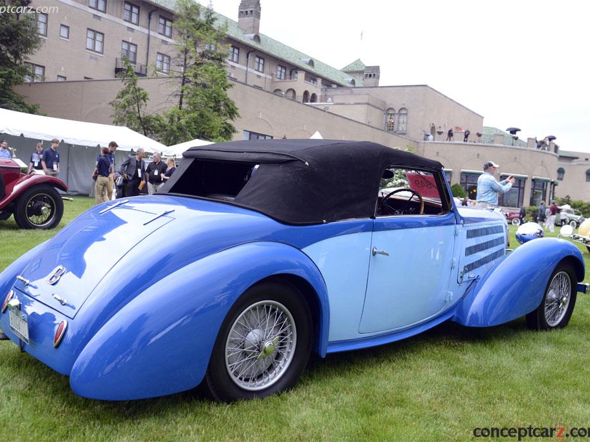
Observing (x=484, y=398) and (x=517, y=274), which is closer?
(x=484, y=398)

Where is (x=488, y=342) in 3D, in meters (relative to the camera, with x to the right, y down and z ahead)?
(1.72, 1.07, 4.80)

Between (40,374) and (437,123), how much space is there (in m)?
58.5

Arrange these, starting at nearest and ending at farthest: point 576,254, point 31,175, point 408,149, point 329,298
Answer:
point 329,298
point 576,254
point 31,175
point 408,149

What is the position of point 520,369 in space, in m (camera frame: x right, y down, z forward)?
(1.71, 1.13, 4.11)

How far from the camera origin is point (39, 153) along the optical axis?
15.8m

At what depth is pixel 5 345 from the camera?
381 centimetres

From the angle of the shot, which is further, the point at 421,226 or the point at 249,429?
the point at 421,226

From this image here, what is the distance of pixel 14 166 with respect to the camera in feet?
31.9

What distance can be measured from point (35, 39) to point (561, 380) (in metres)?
32.5

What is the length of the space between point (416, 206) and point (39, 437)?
348cm

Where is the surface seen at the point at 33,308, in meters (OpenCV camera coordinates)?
(-1.47, 0.49, 2.98)

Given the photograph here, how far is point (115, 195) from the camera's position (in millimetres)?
16752

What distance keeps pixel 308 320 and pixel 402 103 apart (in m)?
55.6

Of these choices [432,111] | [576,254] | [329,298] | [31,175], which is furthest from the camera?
[432,111]

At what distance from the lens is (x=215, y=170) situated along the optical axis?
4486 mm

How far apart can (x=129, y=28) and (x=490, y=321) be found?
143 ft

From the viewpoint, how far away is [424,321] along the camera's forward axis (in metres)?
4.37

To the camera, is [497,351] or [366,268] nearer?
[366,268]

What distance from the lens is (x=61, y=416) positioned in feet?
9.23

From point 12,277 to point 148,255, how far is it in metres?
1.36

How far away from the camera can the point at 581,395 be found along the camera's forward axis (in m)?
3.72

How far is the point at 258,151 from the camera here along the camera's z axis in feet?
12.6
